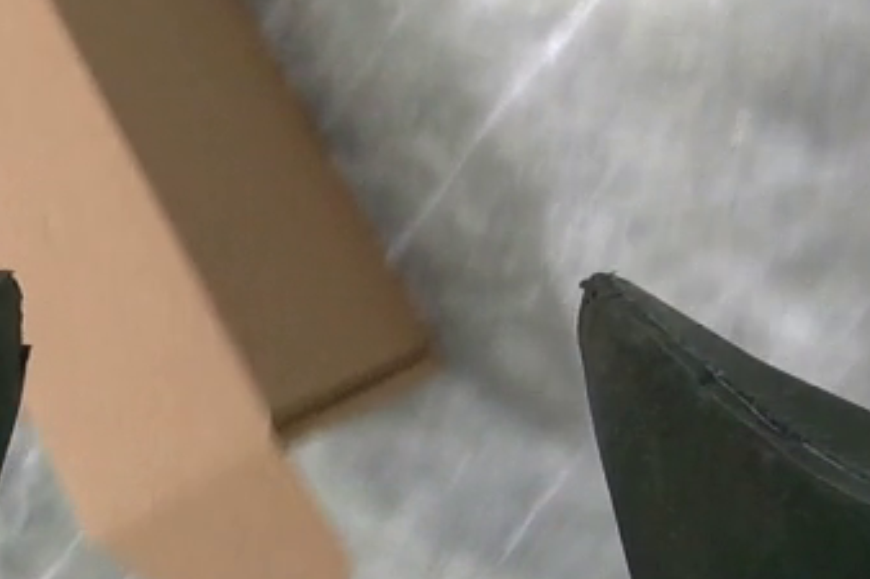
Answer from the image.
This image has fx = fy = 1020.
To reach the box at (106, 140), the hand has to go left.
